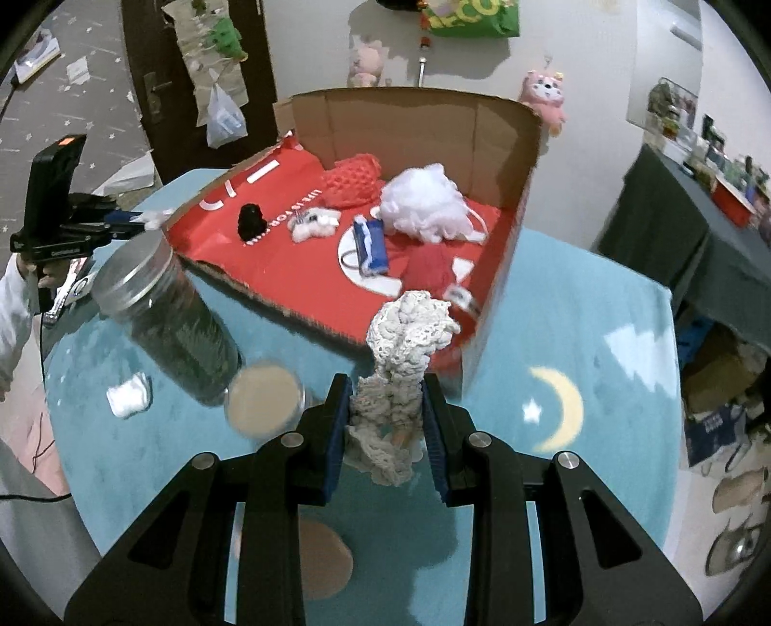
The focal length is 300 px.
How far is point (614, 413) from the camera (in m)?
0.164
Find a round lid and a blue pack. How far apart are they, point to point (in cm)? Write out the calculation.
Round lid: at (265, 402), depth: about 11.7 cm
Blue pack: at (371, 246), depth: about 27.0 cm
Offset in the image plane: about 10.5 cm
Depth offset = 27.0 - 11.7 = 15.3 cm
Distance = sqrt(offset in the image plane^2 + depth offset^2) = sqrt(10.5^2 + 15.3^2) = 18.6 cm
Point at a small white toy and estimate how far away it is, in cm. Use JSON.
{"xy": [313, 224], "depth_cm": 30.2}
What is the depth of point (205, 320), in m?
0.164
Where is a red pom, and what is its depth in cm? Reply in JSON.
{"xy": [427, 267], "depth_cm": 22.8}
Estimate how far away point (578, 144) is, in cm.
83.4
